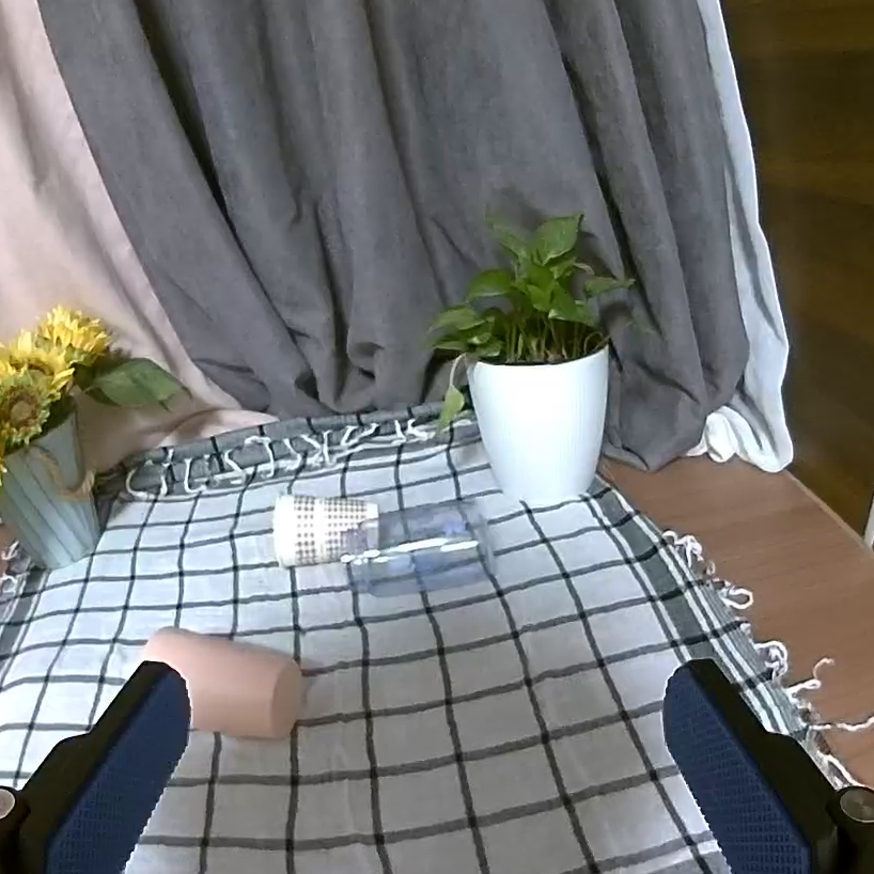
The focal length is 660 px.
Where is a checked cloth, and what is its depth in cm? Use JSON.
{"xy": [471, 830], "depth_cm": 35.4}
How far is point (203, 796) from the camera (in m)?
0.39
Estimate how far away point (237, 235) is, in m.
0.66
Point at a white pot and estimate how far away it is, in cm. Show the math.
Pixel: (543, 416)
Opposite edges: (483, 437), (604, 422)
Size in the image = √((604 - 483)² + (437 - 422)²) = 122 px
Real size ≈ 11.8 cm
Depth = focal length × real size / size in the image = 660 × 11.8 / 122 = 63.8 cm
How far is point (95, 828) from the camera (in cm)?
7.3
